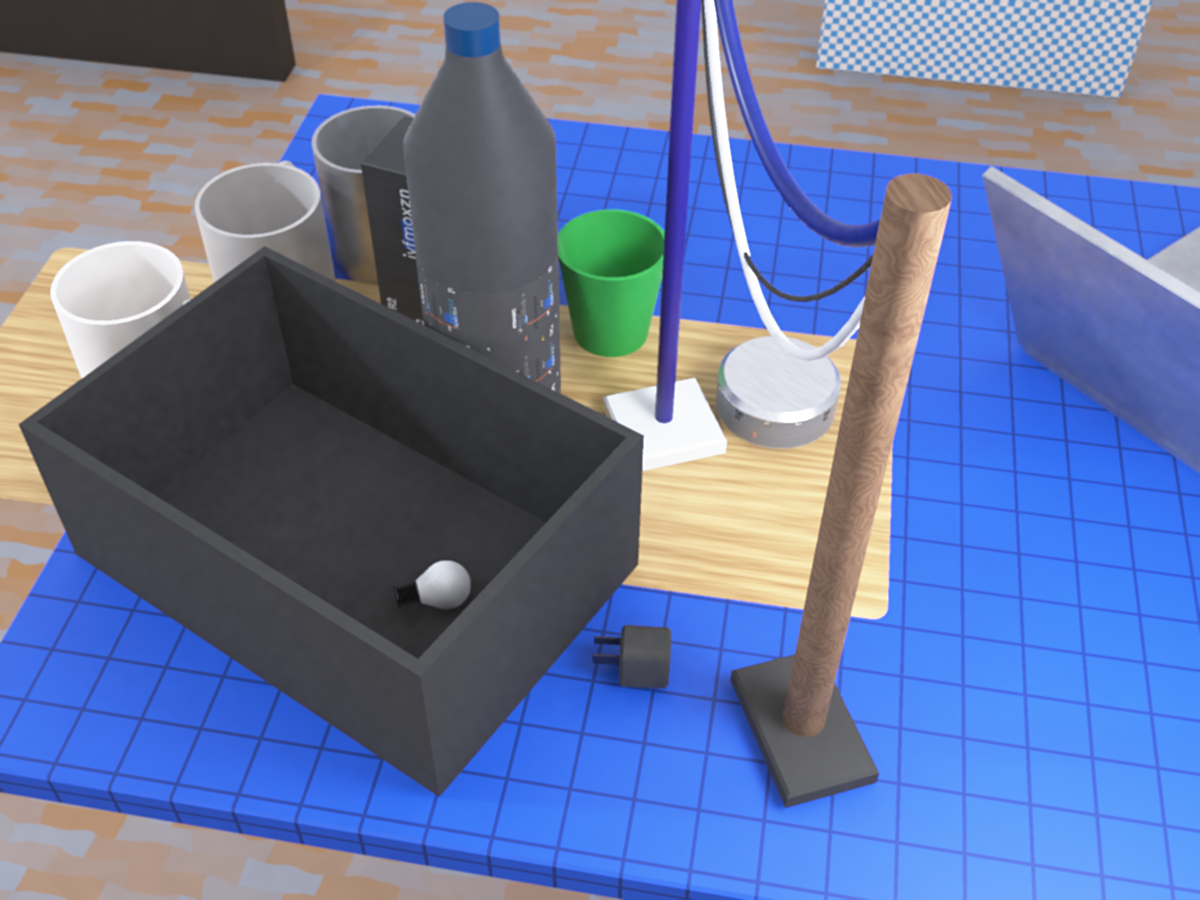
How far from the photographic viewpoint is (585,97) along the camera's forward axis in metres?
2.840

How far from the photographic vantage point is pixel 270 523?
34.66 inches

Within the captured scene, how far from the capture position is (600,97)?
111.83 inches

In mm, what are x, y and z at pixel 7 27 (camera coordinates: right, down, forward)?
(-1267, -904, 2889)

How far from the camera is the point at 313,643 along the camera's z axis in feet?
2.357

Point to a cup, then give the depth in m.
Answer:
(606, 301), 0.944 m

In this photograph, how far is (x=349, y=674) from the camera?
2.348ft

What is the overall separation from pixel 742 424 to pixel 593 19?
7.684ft

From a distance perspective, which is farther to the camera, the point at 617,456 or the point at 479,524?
the point at 479,524

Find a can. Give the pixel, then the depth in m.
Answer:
(776, 394), 0.920 m

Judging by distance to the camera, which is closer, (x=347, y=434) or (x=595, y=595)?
(x=595, y=595)

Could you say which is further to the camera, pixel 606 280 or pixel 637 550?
pixel 606 280

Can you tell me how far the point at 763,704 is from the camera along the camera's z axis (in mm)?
775

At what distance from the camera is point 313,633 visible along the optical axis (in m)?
0.710

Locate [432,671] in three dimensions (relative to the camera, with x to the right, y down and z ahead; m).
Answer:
(-0.083, 0.110, 0.672)

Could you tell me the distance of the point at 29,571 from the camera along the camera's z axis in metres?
1.974

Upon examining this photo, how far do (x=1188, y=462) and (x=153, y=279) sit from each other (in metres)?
0.728

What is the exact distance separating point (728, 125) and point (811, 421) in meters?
1.972

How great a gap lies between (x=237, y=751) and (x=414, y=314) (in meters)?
0.355
